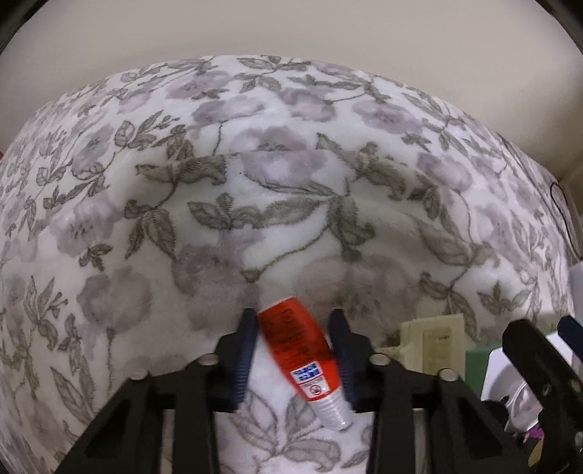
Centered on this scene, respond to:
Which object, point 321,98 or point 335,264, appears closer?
point 335,264

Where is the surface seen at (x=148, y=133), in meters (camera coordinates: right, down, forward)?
(-0.134, -0.100, 0.179)

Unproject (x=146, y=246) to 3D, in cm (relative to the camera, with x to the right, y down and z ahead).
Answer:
(-9.5, 0.5, 13.4)

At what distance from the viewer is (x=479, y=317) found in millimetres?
127

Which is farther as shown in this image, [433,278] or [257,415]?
[433,278]

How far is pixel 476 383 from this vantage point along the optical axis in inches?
3.35

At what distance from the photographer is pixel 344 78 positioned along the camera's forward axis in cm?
23.1

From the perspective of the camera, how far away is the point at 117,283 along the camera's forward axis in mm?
123

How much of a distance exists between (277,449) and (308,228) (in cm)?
13.4

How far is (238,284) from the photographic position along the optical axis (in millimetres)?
129

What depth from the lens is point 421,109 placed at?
0.222 meters

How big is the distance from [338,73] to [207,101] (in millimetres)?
158

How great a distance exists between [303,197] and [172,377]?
0.406 feet

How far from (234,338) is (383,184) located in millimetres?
142

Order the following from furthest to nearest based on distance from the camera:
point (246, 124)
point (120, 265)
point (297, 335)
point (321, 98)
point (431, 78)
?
1. point (431, 78)
2. point (321, 98)
3. point (246, 124)
4. point (120, 265)
5. point (297, 335)

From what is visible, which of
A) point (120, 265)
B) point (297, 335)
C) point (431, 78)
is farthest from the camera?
point (431, 78)

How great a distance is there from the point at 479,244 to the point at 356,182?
0.116 m

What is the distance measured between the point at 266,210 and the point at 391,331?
0.106 metres

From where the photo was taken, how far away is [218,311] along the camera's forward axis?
122mm

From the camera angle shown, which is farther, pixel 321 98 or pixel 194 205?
pixel 321 98

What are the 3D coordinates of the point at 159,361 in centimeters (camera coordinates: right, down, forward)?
(-7.6, 7.0, 10.7)

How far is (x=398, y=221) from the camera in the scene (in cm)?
14.9

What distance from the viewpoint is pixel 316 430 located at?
0.097 metres
